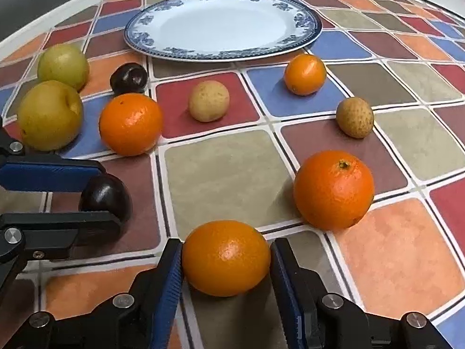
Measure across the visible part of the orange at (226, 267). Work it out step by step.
True size ≈ 3.0 cm
Opposite edges: (226, 220), (226, 296)
Size in pixels = 296 − 220 = 76 px
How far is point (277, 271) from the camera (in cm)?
10.0
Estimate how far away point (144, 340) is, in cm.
6.6
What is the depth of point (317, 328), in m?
0.068
